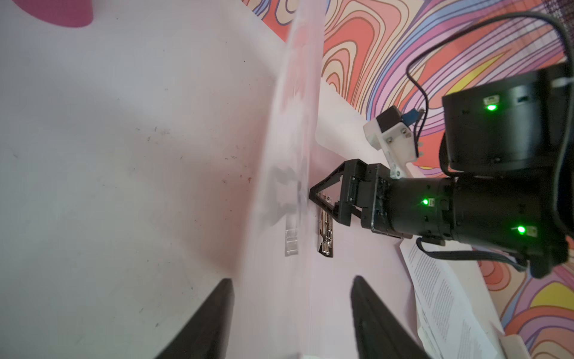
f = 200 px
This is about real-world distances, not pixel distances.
How far is the spot at (399, 59) away from the spot at (186, 243)?
Answer:
62.9 cm
How far is the spot at (438, 64) from where the picture was taken?
Answer:
52.8 cm
Work out how far the spot at (133, 334) is from the camera's viewpoint.
Answer:
14.8 cm
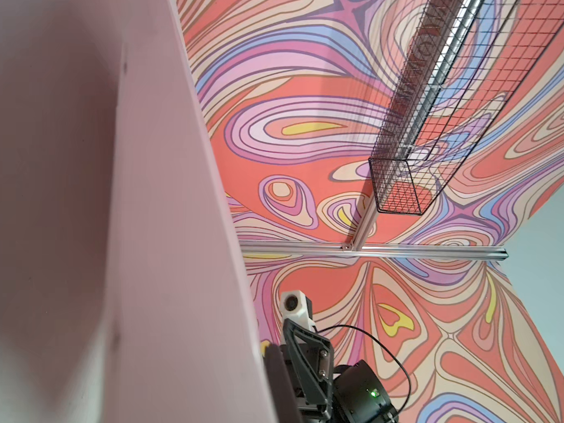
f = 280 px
How far is the spot at (19, 233) away from the spot at (553, 262)?
Answer:
132.3 cm
How far is the spot at (50, 112) from where the picture was taken?
Answer:
16.8 cm
Work out how far the spot at (19, 233) is from the camera's viewpoint.
Answer:
14.8 cm
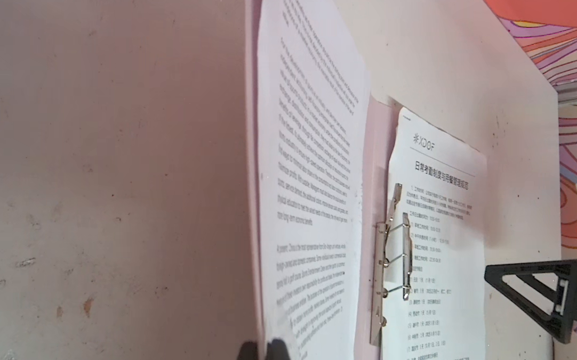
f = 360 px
How far is the spot at (62, 103) away from the spot at (21, 359)?
Answer:
11.1 cm
How far is the spot at (576, 79) from where the picture was taken?
Answer:
77.7 cm
Work out how far the spot at (492, 16) is from the camera's viewpoint.
Answer:
55.4 cm
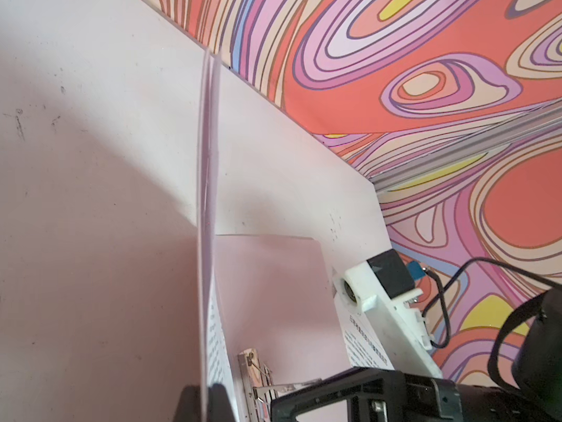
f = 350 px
How far is the spot at (86, 167) away from the spot at (131, 78)?
Answer:
11.5 cm
How far is the spot at (480, 210) from where the picture was taken?
Answer:
87.5 cm
Work out how far the spot at (348, 230) is from the camera's viewpoint.
Answer:
67.3 cm
